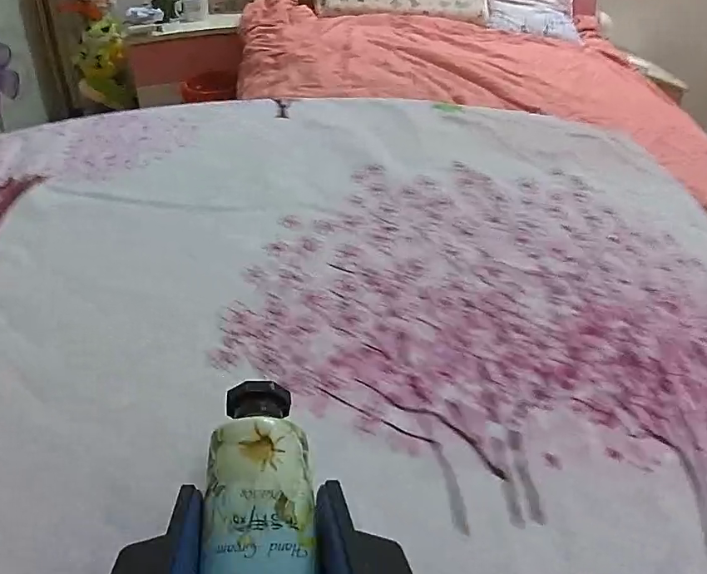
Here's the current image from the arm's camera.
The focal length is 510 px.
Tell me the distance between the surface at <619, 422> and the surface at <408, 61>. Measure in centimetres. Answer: around 129 centimeters
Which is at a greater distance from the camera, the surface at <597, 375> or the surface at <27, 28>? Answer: the surface at <27, 28>
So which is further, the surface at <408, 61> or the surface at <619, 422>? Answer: the surface at <408, 61>
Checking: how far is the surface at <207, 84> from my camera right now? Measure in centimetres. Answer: around 167 centimeters
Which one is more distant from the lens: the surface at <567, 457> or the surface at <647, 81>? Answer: the surface at <647, 81>
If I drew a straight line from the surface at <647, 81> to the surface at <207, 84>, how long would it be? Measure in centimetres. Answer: around 159 centimeters
